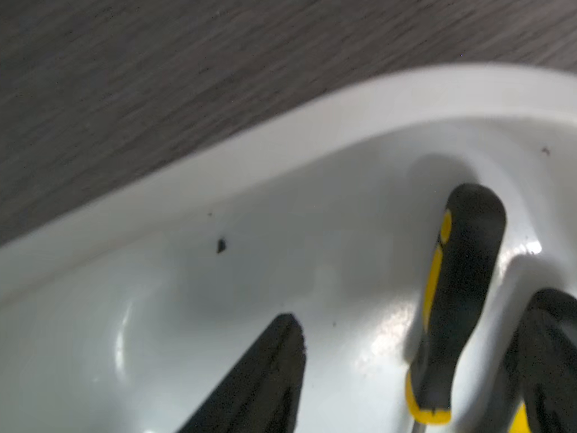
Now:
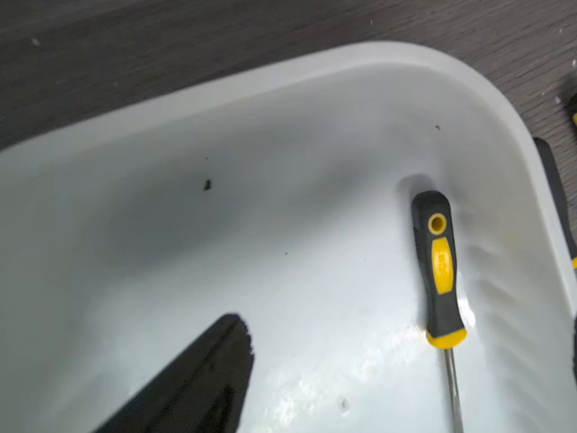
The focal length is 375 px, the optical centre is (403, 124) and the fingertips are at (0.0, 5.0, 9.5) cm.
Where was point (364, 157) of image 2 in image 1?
[432, 197]
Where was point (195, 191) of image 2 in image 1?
[208, 256]
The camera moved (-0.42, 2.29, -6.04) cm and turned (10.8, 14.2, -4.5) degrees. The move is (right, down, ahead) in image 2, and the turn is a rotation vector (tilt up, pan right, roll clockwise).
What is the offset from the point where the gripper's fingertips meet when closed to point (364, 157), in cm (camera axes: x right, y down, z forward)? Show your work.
In image 1: (432, 197)
Lens distortion: small
With the camera's turn undone = (432, 197) rotated by (-10.8, -14.2, 4.5) degrees = (328, 274)
Disparity in y = 274 - 157 = 117 px
Pixels from centre = 274 - 124 = 150 px
Depth = (focal length * move down - pixels from centre * move ahead) / disparity = (375 * 2.29 - 150 * (-6.04)) / 117 = (858.75 - (-906)) / 117 = 1764.75 / 117 = 15.1 cm
Right of the camera = (x - centre x) * depth / focal length = (364 - 403) * 15.1 / 375 = -1.6 cm
Down from the camera = (y - centre y) * depth / focal length = (157 - 124) * 15.1 / 375 = 1.3 cm
Offset = (right, down, depth) - fingertips = (-1.6, 1.3, 15.1) - (0.0, 5.0, 9.5) = (-1.6, -3.7, 5.6) cm
Is that point where the fingertips would close? no
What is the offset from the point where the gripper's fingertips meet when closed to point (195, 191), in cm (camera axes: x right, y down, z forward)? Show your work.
In image 1: (208, 256)
Lens distortion: small
With the camera's turn undone = (208, 256) rotated by (-10.8, -14.2, 4.5) degrees = (22, 355)
Disparity in x = 22 - 195 = -173 px
Pixels from centre = 22 - 403 = -381 px
Depth = (focal length * move right - pixels from centre * move ahead) / disparity = (375 * (-0.42) - (-381) * (-6.04)) / (-173) = (-157.5 - 2301.24) / (-173) = -2458.74 / (-173) = 14.2 cm
Right of the camera = (x - centre x) * depth / focal length = (195 - 403) * 14.2 / 375 = -7.9 cm
Down from the camera = (y - centre y) * depth / focal length = (191 - 124) * 14.2 / 375 = 2.5 cm
Offset = (right, down, depth) - fingertips = (-7.9, 2.5, 14.2) - (0.0, 5.0, 9.5) = (-7.9, -2.5, 4.7) cm
Is that point where the fingertips would close? no
